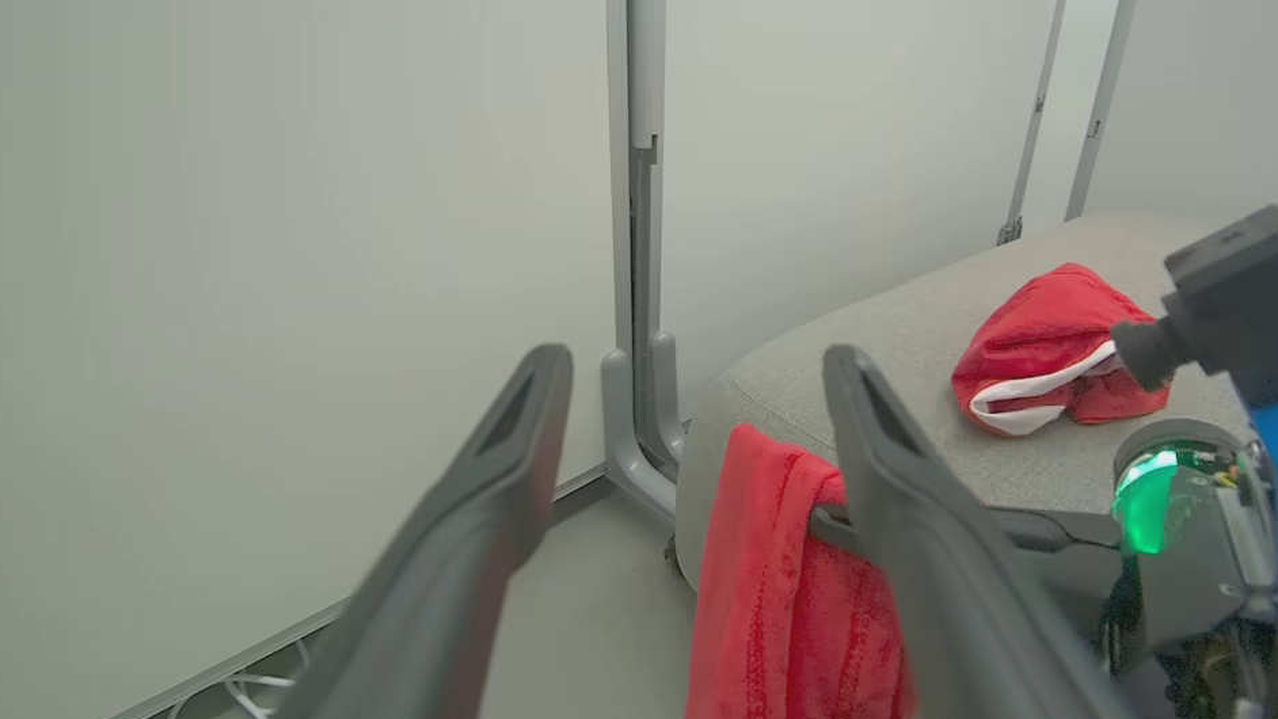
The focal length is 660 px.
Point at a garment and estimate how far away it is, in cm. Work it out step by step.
Location: (1041, 368)
Opposite edges: (1039, 276), (1064, 411)
Apparent span = √((1064 - 1039)² + (411 - 276)²) = 137 px
Physical span ≈ 10.2 cm
Distance from the camera = focal length · physical span / apparent span = 660 · 10.2 / 137 = 49.1 cm
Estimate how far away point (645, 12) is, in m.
0.704
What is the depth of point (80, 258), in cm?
44.1
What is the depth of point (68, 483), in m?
0.474
